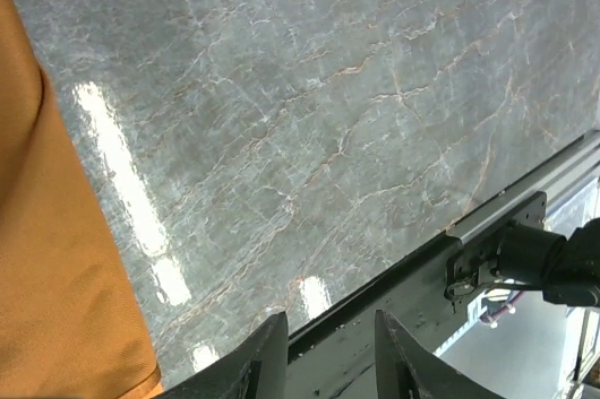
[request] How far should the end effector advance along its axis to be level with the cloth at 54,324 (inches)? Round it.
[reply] Close to 1 in.
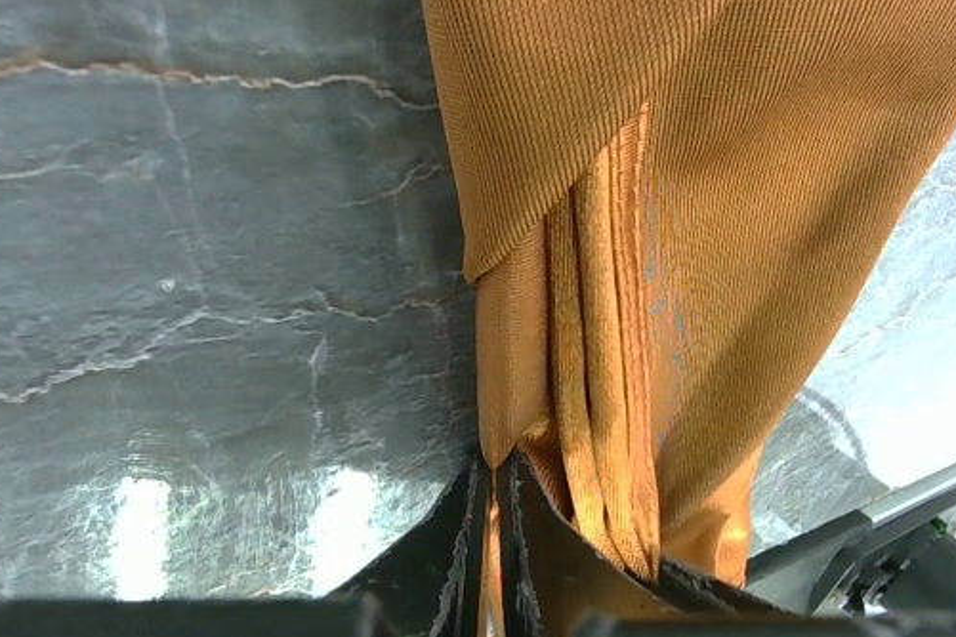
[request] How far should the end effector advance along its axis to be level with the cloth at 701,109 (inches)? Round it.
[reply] Close to 1 in.
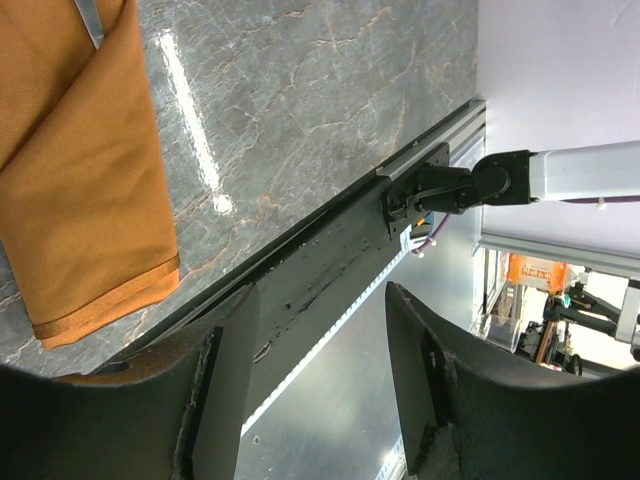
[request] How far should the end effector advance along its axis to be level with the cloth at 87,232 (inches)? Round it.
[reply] Close to 2 in.
